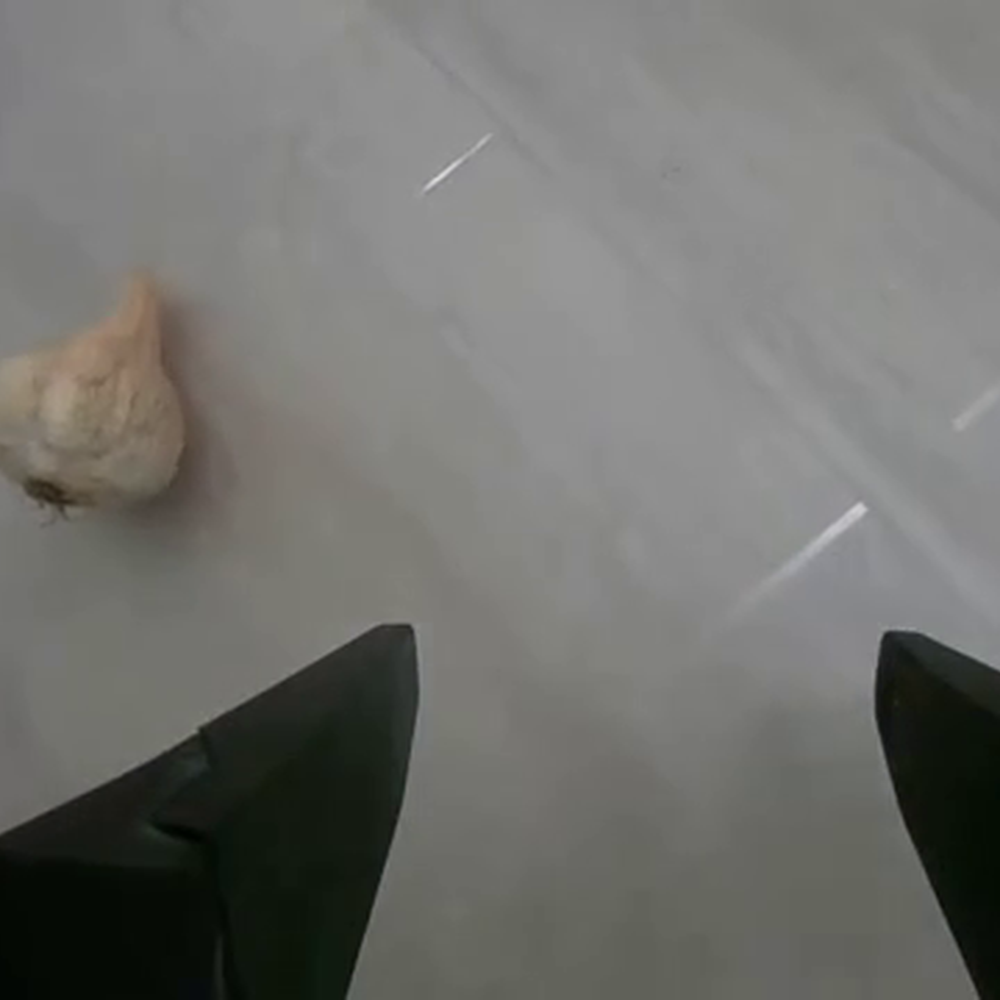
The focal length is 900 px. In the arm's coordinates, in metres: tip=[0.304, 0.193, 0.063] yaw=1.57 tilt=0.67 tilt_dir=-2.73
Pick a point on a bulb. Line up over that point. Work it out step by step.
Bulb: at (87, 418)
Spot straight below the gripper: (736, 680)
Error right in the picture ≈ -0.126 m
Error up in the picture ≈ 0.053 m
Picture right, in the arm's axes = (cos(yaw), sin(yaw)) = (cos(1.57), sin(1.57)) = (0.001, 1.000)
Picture up, in the arm's axes = (-sin(yaw), cos(yaw)) = (-1.000, 0.001)
Move = error right × picture right + error up × picture up = -0.126 × (0.001, 1.000) + 0.053 × (-1.000, 0.001) = (-0.053, -0.126) m
Target = tip + move = (0.304, 0.193) + (-0.053, -0.126) = (0.251, 0.067) m
Distance to move = √((-0.053)² + (-0.126)²) = 0.137 m
Lined up before the move (within 0.02 m)? 0.137 ≥ 0.02, so no
